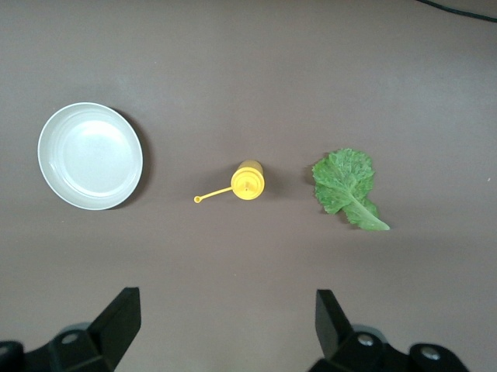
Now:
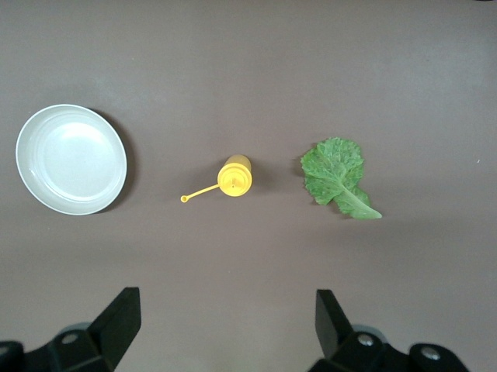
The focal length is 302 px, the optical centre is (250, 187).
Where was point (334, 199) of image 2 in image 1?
[343, 209]
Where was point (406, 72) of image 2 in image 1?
[420, 88]
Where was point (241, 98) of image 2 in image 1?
[257, 106]
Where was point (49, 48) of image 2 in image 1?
[77, 49]
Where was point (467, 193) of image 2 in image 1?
[476, 210]
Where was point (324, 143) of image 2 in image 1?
[336, 153]
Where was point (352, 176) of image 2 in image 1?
[362, 187]
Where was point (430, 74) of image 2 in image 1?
[444, 92]
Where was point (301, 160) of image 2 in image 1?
[313, 168]
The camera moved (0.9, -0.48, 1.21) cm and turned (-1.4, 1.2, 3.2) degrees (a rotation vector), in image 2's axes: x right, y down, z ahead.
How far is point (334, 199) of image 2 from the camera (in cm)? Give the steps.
Match in image 1: (343, 209)
Lens distortion: small
With the camera's turn undone = (343, 209) rotated by (1.4, -1.2, -3.2) degrees = (337, 196)
Disparity in x = 337 - 334 = 3 px, too small to triangulate
Depth ~ 55.4 cm
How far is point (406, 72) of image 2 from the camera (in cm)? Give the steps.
Match in image 1: (420, 88)
Lens distortion: small
With the camera's turn undone = (420, 88) rotated by (1.4, -1.2, -3.2) degrees = (407, 72)
Disparity in x = 407 - 406 = 1 px, too small to triangulate
Depth ~ 52.2 cm
